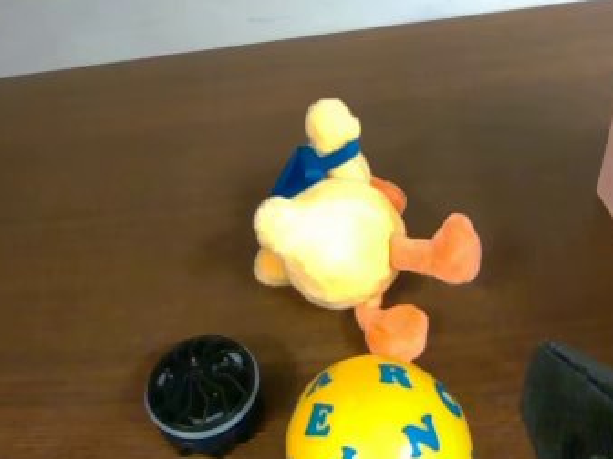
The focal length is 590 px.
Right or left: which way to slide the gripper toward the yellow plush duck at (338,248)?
Right
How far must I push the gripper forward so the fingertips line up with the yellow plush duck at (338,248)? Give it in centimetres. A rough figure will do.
17cm
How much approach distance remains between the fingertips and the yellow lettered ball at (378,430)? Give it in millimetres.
74mm
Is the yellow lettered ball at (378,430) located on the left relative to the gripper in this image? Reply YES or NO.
NO
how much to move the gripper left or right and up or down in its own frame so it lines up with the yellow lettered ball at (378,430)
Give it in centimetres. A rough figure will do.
5cm to the right and 10cm down
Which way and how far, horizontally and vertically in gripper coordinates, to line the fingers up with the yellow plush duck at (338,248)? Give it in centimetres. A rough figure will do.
4cm to the right and 9cm down
